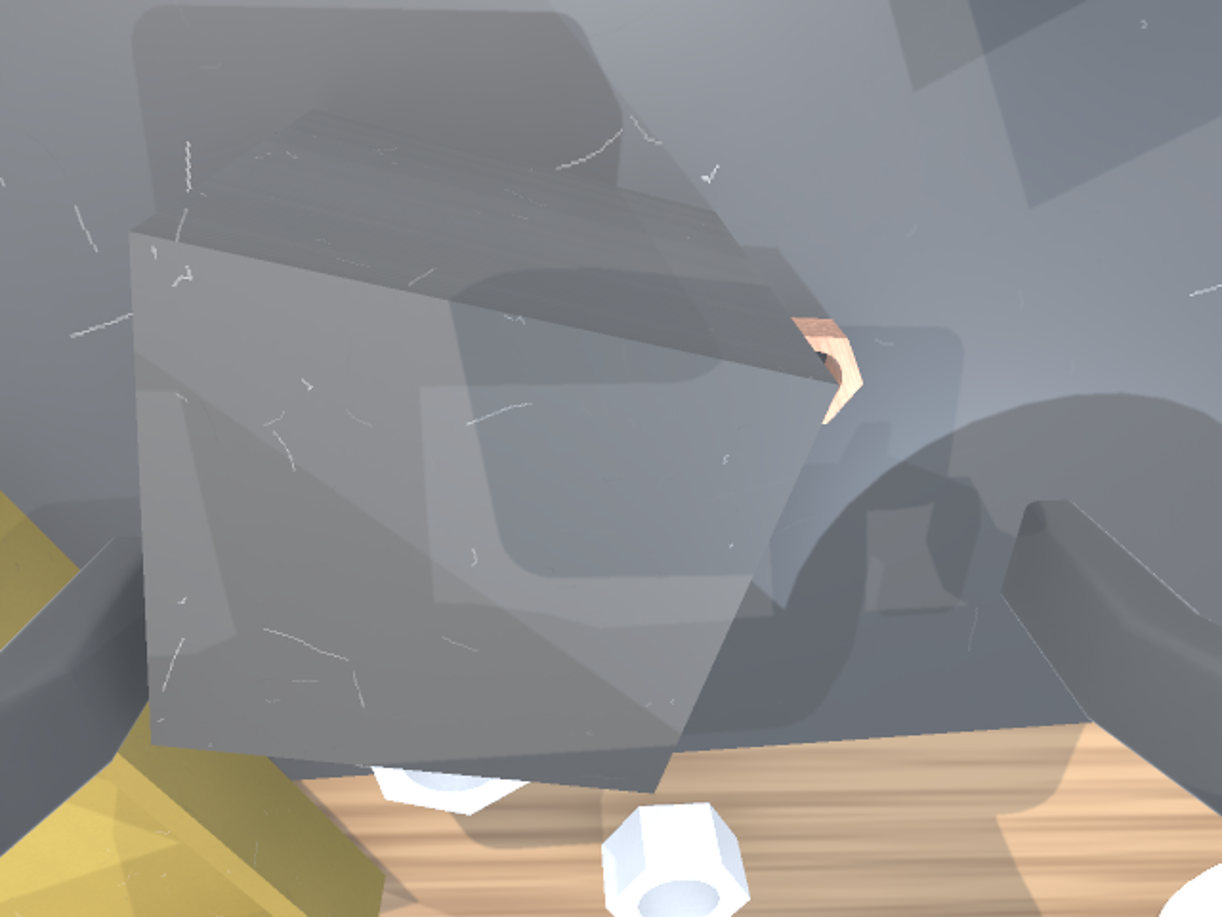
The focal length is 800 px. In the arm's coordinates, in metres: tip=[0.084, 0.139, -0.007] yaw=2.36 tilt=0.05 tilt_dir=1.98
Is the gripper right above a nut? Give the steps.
Nut: at (673, 854)
Spot straight below the gripper: (582, 407)
Offset right in the image ~ 0.013 m
Offset up in the image ~ -0.096 m
Image right, in the arm's axes = (cos(yaw), sin(yaw)) = (cos(2.36), sin(2.36)) = (-0.710, 0.704)
Image up, in the arm's axes = (-sin(yaw), cos(yaw)) = (-0.704, -0.710)
Move = offset right * image right + offset up * image up = 0.013 * (-0.710, 0.704) + (-0.096) * (-0.704, -0.710) = (0.058, 0.077) m
Goal = tip + move = (0.084, 0.139) + (0.058, 0.077) = (0.142, 0.216) m
Length of the move = sqrt(0.058**2 + 0.077**2) = 0.096 m
Lined up (within 0.02 m)? 0.096 >= 0.02, so no
